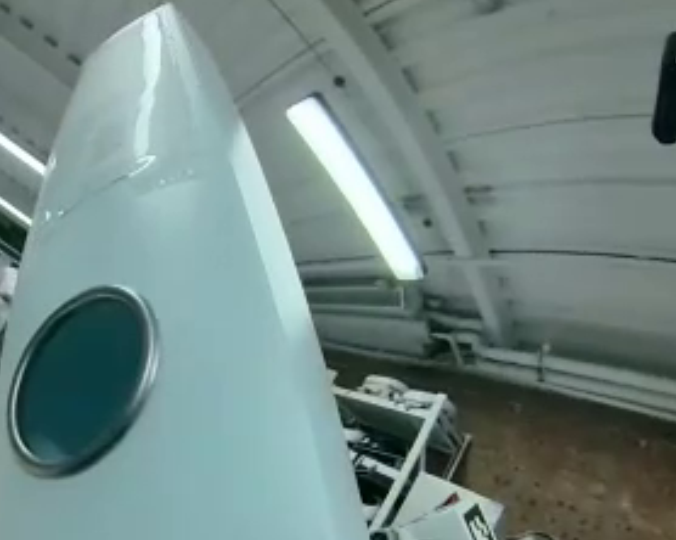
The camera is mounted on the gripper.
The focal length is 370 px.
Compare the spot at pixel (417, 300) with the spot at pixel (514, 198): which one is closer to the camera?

spot at pixel (514, 198)

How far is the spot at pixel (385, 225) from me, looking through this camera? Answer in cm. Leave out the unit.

219

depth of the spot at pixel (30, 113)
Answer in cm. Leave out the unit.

305

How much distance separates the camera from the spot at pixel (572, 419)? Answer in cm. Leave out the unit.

232

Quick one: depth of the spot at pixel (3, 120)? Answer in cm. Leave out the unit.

327

